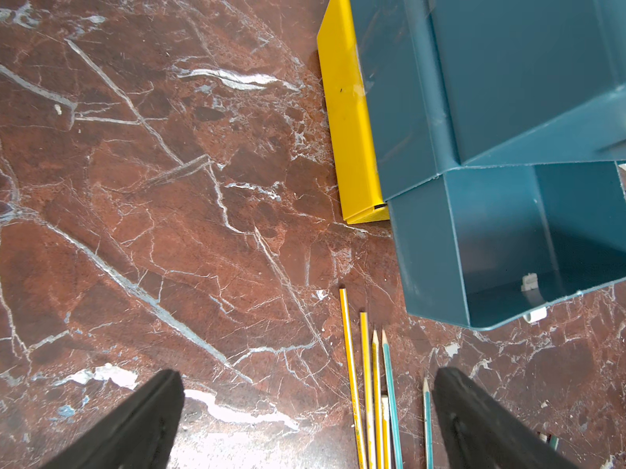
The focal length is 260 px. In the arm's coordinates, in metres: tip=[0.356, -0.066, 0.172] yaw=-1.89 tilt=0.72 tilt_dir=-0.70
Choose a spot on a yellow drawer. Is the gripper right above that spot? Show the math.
Yellow drawer: at (353, 121)
Going straight down, the gripper lands at: (254, 323)
Gap right in the image ≈ 0.074 m
Gap up in the image ≈ 0.170 m
Image right, in the arm's axes = (cos(yaw), sin(yaw)) = (cos(-1.89), sin(-1.89)) = (-0.314, -0.949)
Image up, in the arm's axes = (-sin(yaw), cos(yaw)) = (0.949, -0.314)
Move = gap right × image right + gap up × image up = 0.074 × (-0.314, -0.949) + 0.170 × (0.949, -0.314) = (0.138, -0.124) m
Goal = tip + move = (0.356, -0.066) + (0.138, -0.124) = (0.494, -0.190) m
Distance to move = √(0.138² + (-0.124)²) = 0.186 m
Lined up (within 0.02 m)? 0.186 ≥ 0.02, so no
